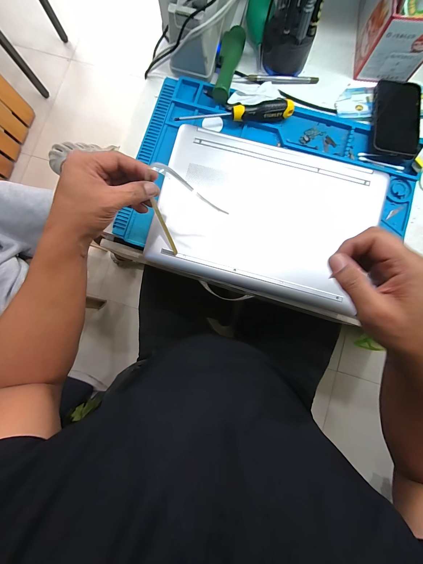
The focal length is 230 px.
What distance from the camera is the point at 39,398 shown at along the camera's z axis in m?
0.282

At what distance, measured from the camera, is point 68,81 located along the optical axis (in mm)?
1302

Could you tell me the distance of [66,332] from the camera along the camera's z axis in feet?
1.079

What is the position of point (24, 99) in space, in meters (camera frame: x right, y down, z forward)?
(-1.003, -0.980, 1.212)

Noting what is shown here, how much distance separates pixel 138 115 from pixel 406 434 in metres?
0.636

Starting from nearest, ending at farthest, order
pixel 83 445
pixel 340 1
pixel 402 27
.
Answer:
pixel 83 445 < pixel 402 27 < pixel 340 1

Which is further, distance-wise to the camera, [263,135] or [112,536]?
[263,135]

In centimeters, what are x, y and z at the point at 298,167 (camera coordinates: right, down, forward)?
(14.7, -19.3, 38.2)

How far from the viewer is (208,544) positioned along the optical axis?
15.5 cm

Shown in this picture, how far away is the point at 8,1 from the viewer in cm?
112.6

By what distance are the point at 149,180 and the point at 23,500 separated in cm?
33.4

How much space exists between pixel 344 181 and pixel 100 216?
0.374m

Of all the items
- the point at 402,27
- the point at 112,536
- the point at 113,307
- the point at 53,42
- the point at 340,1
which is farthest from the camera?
the point at 53,42

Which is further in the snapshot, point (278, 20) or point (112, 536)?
point (278, 20)

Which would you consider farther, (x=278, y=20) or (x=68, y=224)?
(x=278, y=20)

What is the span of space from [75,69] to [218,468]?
6.327 ft

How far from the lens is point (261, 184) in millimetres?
393

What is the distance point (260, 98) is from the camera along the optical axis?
40.3 cm

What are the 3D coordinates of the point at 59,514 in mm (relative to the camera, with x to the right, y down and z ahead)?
(-112, 170, 166)

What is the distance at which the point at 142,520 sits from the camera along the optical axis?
162 mm

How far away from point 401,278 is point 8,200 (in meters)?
0.840

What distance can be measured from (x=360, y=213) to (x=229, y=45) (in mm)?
369

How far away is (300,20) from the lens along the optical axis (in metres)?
0.342
